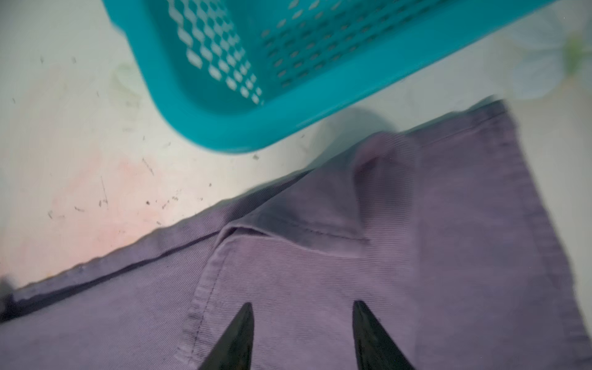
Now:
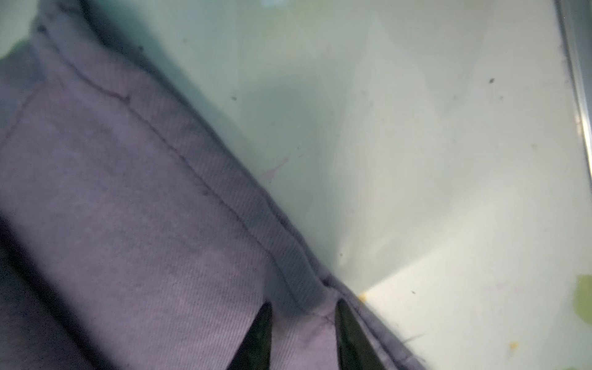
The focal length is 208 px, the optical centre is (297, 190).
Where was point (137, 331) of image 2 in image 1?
[398, 225]
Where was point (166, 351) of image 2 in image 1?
[407, 243]
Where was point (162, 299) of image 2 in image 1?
[419, 210]
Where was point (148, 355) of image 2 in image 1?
[395, 243]
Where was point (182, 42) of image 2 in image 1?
[467, 102]
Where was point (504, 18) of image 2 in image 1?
out of view
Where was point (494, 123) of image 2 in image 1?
out of view
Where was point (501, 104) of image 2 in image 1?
out of view
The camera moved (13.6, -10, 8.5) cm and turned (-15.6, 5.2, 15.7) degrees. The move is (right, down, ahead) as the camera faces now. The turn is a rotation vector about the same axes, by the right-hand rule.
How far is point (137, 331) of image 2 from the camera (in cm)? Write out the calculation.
In image 1: (398, 225)
Lens distortion: small, but non-square pixels can throw off triangulation
Depth ~ 9.2 cm
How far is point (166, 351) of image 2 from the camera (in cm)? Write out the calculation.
In image 1: (407, 243)
Lens distortion: small, but non-square pixels can throw off triangulation
Depth ~ 9.6 cm
